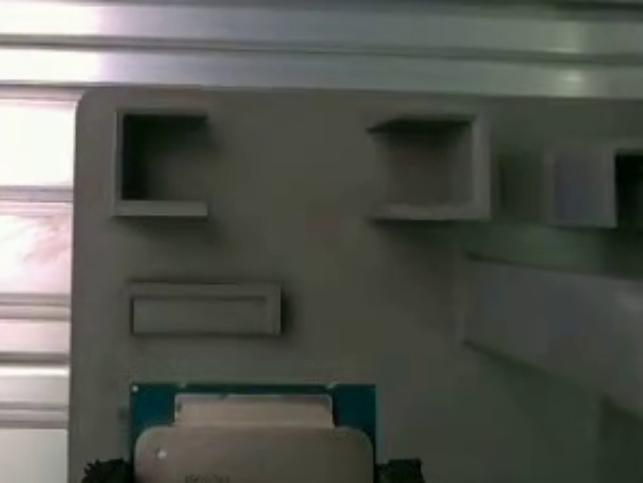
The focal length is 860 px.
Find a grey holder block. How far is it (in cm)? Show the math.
Pixel: (594, 184)
Edge pixels: (595, 143), (595, 227)
Span in pixels = 227 - 143 = 84 px
Physical span ~ 2.9 cm
Distance = focal length * physical span / span in pixels = 860 * 2.9 / 84 = 29.7 cm
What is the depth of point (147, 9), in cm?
32.7
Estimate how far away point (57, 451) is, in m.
0.314
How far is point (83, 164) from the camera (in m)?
0.317
